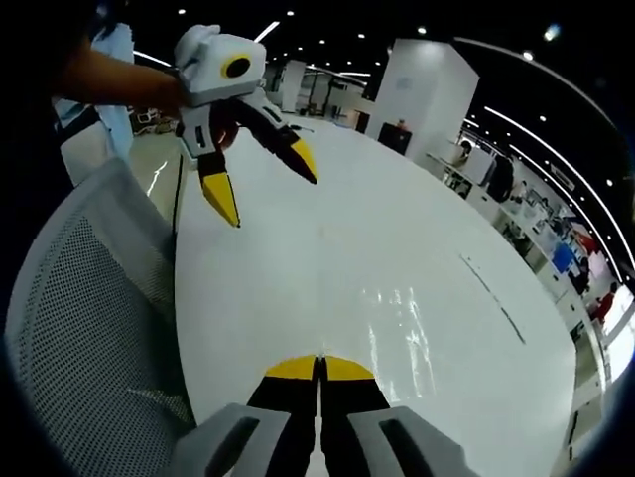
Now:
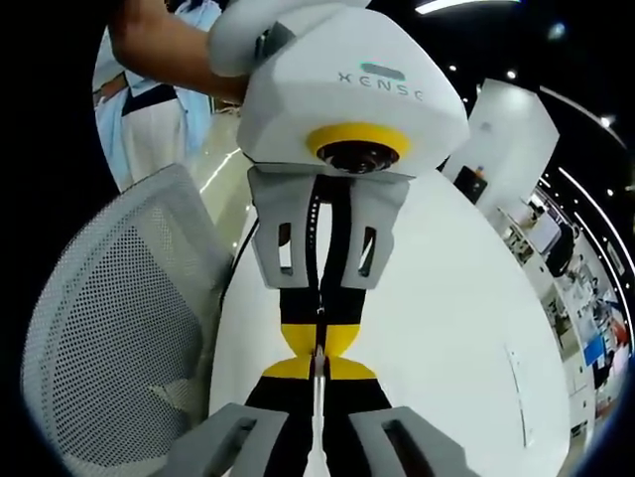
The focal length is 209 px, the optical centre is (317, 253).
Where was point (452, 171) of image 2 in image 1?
[374, 130]
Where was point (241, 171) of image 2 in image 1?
[171, 183]
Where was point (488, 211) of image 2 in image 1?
[418, 158]
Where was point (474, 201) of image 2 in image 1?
[403, 152]
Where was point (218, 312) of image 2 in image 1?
[172, 282]
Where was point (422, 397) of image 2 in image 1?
[388, 308]
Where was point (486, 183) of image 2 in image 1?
[410, 133]
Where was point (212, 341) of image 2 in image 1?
[172, 308]
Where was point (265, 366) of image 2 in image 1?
[223, 310]
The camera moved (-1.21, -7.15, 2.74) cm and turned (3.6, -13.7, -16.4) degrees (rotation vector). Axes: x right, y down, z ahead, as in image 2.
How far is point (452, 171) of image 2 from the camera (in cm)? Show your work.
In image 1: (374, 130)
Lens distortion: too large to triangulate
Depth ~ 228.8 cm
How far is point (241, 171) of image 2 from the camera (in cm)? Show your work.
In image 1: (171, 183)
Lens distortion: too large to triangulate
Depth ~ 209.5 cm
